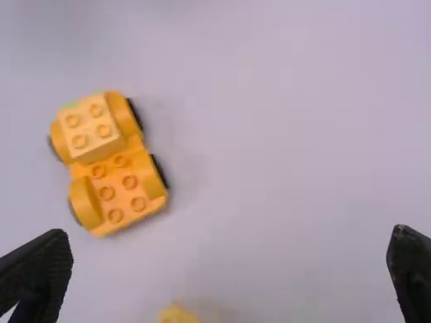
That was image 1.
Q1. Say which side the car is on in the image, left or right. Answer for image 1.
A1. left

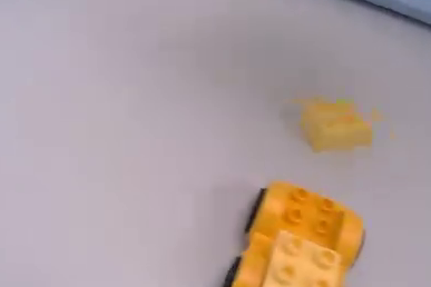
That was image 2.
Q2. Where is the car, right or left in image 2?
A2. right

